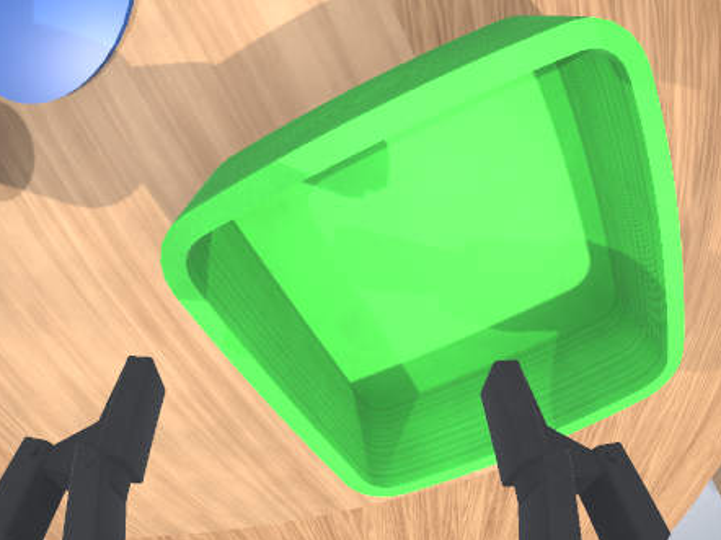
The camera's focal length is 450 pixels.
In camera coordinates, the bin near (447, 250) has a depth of 18 centimetres.
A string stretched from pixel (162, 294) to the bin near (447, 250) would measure 12 centimetres.
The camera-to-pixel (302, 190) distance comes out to 16 centimetres.
